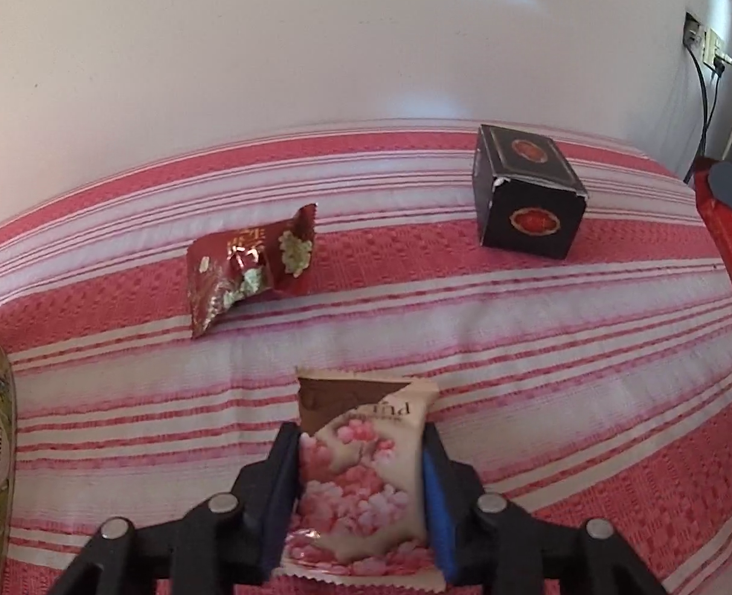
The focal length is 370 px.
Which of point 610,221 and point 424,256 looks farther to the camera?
point 610,221

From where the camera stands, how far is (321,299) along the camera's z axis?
17.5cm

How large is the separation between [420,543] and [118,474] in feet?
0.37

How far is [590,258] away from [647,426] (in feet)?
0.39

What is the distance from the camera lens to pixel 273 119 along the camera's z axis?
0.35 m

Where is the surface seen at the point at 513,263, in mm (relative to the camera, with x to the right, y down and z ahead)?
(84, -21, 199)

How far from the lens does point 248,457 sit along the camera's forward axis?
117 mm

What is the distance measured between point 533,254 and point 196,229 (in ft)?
0.69

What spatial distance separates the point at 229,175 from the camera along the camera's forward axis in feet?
0.91

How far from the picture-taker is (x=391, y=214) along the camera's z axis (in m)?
0.23

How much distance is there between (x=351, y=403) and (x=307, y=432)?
16 millimetres

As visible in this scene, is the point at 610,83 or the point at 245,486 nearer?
the point at 245,486

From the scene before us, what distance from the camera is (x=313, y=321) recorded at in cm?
16.5

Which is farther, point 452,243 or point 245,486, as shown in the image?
point 452,243

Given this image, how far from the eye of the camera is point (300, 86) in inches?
13.10

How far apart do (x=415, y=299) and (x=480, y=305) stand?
3.2cm

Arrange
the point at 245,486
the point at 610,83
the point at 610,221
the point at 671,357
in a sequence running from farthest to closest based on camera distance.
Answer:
1. the point at 610,83
2. the point at 610,221
3. the point at 671,357
4. the point at 245,486

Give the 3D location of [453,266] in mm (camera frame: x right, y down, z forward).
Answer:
(47, -17, 194)

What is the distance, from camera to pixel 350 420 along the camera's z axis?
4.11 inches

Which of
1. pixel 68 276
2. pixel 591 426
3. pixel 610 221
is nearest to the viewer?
pixel 591 426

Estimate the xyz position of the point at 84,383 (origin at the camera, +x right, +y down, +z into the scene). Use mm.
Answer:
(-135, 37, 135)

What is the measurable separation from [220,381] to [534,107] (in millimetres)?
483

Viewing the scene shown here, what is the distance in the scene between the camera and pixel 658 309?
0.586 feet
